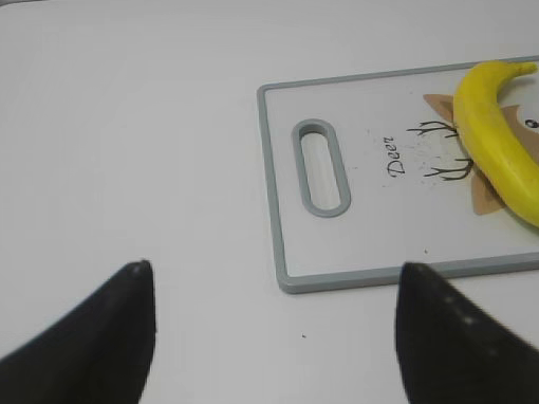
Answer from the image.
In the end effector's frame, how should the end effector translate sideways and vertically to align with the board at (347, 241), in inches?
Go 2.3 in to the right and 4.9 in down.
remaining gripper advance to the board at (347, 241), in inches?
That'd be 10.0 in.
